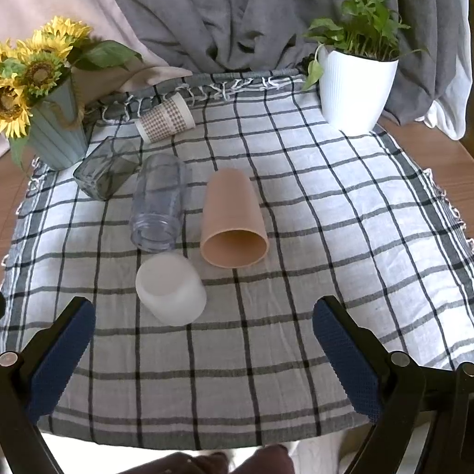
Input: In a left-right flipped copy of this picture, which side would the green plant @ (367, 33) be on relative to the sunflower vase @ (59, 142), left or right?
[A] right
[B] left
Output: B
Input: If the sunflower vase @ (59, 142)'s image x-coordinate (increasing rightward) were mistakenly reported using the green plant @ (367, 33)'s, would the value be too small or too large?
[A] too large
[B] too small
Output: A
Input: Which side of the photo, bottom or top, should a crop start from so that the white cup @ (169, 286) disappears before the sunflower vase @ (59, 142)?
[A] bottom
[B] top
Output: A
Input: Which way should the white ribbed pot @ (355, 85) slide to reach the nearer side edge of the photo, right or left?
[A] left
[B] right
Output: B
